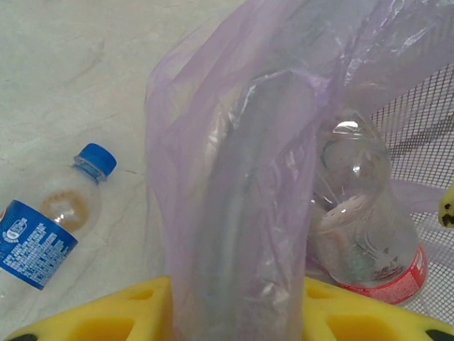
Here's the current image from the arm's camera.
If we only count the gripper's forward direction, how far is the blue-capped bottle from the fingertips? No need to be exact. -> Roughly 5 inches
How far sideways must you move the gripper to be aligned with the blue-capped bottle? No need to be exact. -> 5 inches to the left
